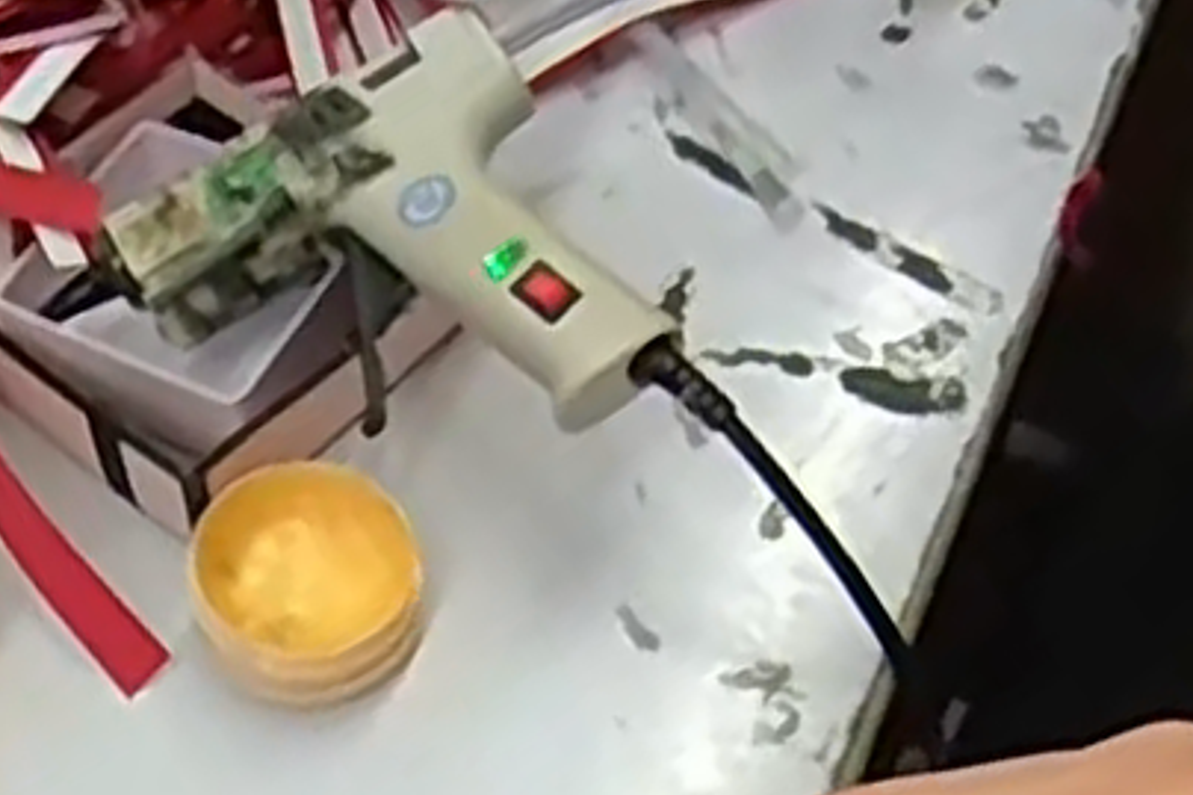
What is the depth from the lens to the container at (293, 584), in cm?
44.6
